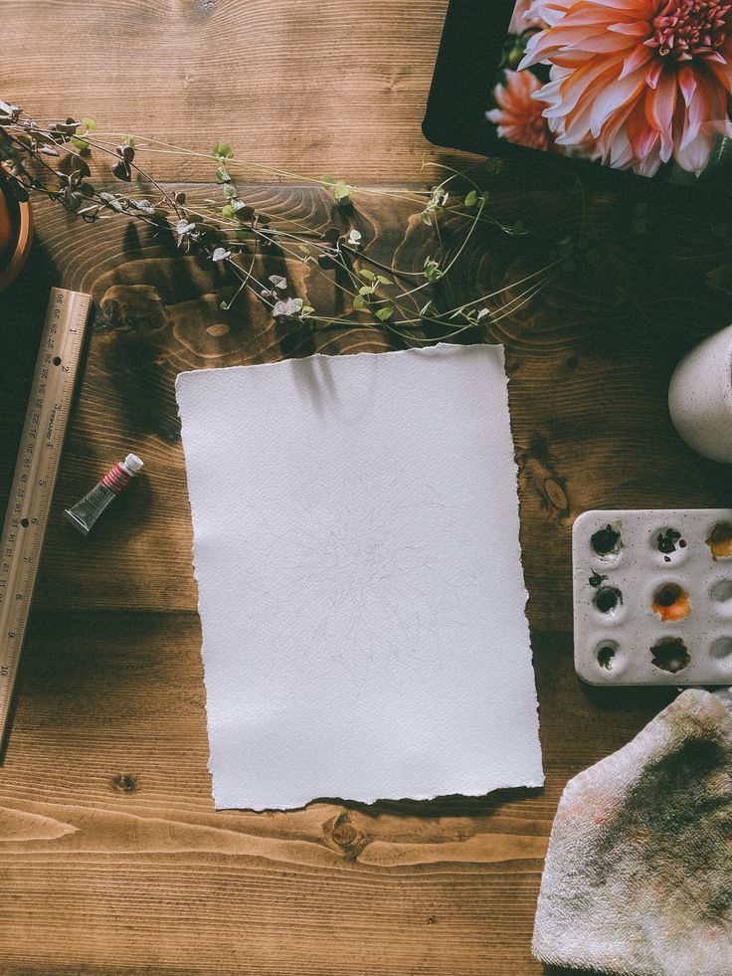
Point (153, 628) has a depth from the camera of 62cm.
The estimated distance from the paint tube seen at (102, 493) to point (329, 667) is 19cm.
Point (329, 667) is at a depth of 61cm.
The paint tube has a depth from the camera of 61cm.
The camera is separated from point (22, 27) by 62cm.
